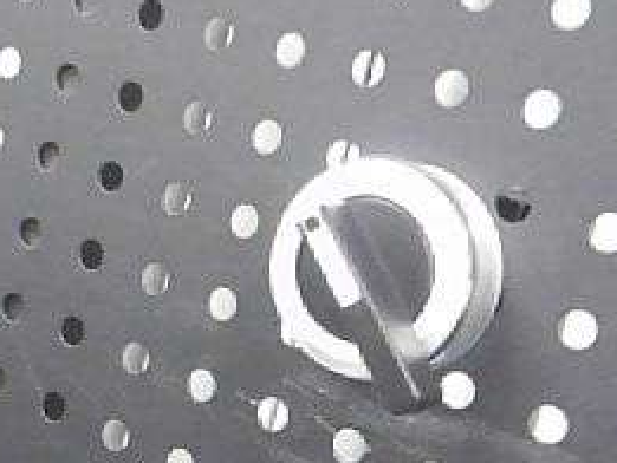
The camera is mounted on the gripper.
Tell me the distance between the camera and the spot at pixel x=589, y=69. No need to be exact. -> 197 mm
Report the depth value at the spot at pixel x=150, y=218. No need to be exact. -> 232 mm
From where this photo was taken, how far away is the spot at pixel x=436, y=258? No need to be exact. -> 181 mm
Tell me the distance between the camera and the spot at pixel x=8, y=343. No need to be exact. -> 251 mm
Estimate the distance between the camera and the spot at pixel x=386, y=159. No need to be exact. -> 192 mm
Is the spot at pixel x=20, y=225 less than 300 mm from the camera? -> Yes
Please report the distance between the lens and the spot at pixel x=228, y=301. No need to be exact. -> 225 mm
